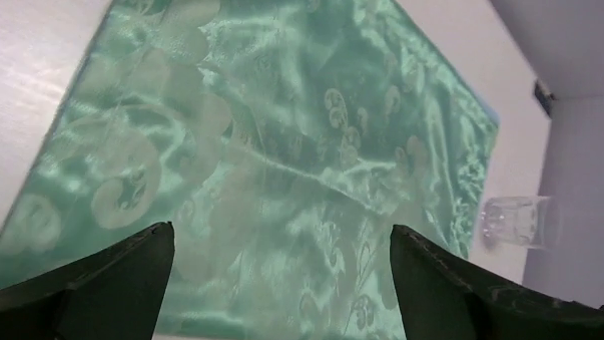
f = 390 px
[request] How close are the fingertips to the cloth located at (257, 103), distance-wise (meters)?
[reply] 0.209 m
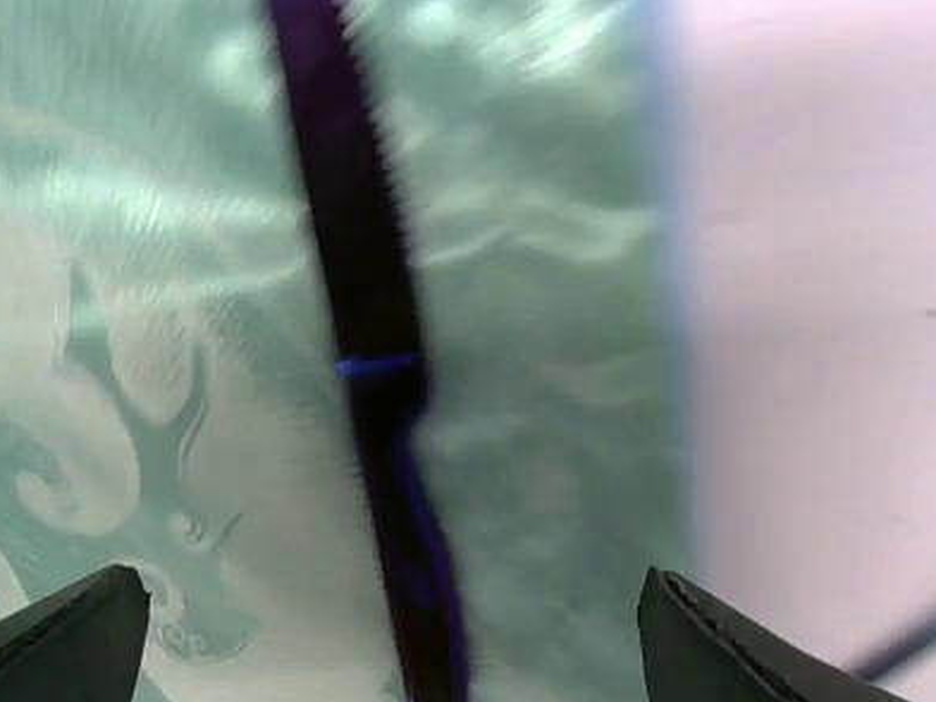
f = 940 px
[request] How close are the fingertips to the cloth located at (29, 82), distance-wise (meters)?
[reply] 0.118 m
